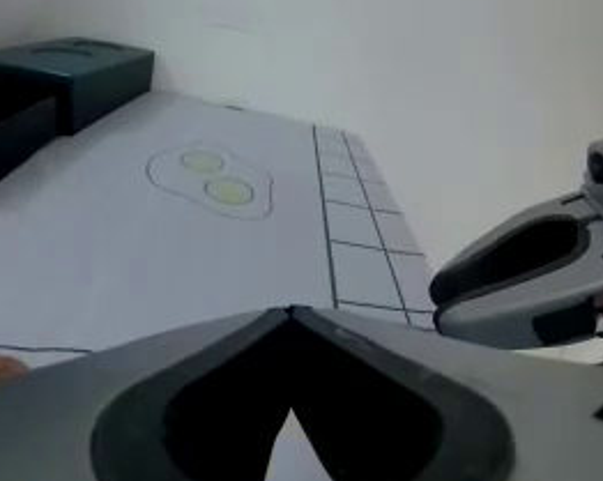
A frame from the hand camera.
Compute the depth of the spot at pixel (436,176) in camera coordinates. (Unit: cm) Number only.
60.2

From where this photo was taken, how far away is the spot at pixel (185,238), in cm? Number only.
24.3

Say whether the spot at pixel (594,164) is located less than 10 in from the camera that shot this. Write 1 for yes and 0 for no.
1

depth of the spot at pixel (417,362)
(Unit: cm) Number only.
8.1

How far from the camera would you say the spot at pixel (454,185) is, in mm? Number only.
616

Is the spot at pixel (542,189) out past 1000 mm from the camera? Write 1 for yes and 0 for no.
0

